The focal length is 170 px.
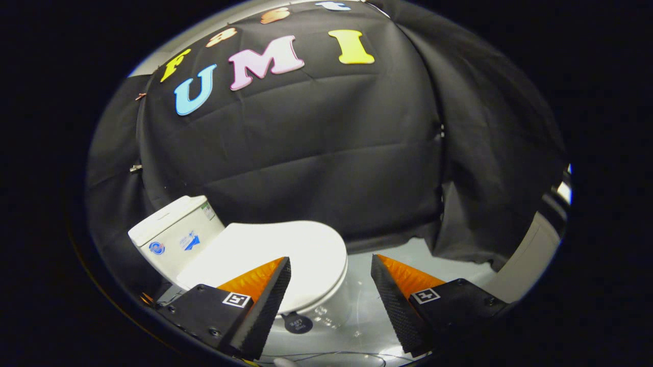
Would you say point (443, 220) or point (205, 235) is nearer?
point (205, 235)

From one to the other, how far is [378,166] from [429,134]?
32.3 centimetres

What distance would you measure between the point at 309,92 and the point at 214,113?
0.46m

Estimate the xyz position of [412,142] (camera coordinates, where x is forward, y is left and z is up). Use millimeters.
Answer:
(670, -379, 249)

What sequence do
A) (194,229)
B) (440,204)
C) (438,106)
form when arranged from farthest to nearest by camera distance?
(440,204) → (438,106) → (194,229)

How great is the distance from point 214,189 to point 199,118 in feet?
1.44

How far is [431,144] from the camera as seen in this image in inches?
26.60

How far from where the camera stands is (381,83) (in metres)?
0.56

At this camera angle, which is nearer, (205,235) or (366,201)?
(205,235)

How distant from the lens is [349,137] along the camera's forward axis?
659 mm

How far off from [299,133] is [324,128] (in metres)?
0.10

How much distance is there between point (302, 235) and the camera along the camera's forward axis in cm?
44.7

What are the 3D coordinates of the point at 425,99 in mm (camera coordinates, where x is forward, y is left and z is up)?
(582, -450, 492)

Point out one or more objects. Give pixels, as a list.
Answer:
- tank (173, 232)
- thin wire (326, 354)
- pale glossy floor (367, 316)
- small dark round tag (297, 323)

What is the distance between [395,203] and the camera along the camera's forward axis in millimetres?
792

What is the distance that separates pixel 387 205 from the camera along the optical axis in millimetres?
794

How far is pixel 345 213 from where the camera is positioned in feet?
2.62

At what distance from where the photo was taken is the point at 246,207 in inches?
30.04
